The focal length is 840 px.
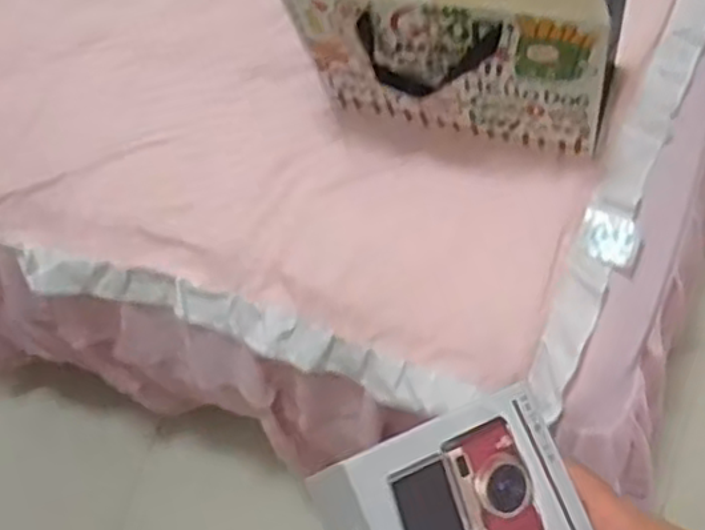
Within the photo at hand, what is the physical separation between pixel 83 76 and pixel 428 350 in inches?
19.69

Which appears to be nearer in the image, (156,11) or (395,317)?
(395,317)

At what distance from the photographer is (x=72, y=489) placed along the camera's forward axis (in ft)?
4.451

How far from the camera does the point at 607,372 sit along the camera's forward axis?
0.813m

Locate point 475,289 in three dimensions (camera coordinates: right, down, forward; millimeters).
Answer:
(126, 25, 842)

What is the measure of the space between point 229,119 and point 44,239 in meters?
0.241

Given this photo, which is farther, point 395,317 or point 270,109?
point 270,109

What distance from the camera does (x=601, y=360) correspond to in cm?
81.0

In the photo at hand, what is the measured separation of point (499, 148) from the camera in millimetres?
878

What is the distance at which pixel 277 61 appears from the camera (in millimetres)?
974

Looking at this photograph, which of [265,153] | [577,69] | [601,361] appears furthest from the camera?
[265,153]

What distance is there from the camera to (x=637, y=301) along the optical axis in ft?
2.745

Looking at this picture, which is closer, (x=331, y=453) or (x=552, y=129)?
(x=552, y=129)

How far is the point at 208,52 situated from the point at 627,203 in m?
0.504

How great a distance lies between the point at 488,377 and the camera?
32.25 inches

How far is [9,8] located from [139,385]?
1.591ft

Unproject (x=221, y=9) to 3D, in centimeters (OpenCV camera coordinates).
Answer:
(-14.7, -29.4, 100.5)

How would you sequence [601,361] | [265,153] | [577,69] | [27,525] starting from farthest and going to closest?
[27,525] → [265,153] → [601,361] → [577,69]

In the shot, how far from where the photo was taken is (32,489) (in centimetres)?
136.9

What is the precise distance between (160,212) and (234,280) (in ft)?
0.384

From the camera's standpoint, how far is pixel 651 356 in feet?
2.833

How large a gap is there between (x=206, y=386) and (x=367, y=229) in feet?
1.012

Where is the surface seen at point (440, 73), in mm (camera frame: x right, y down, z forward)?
(83, -177, 774)
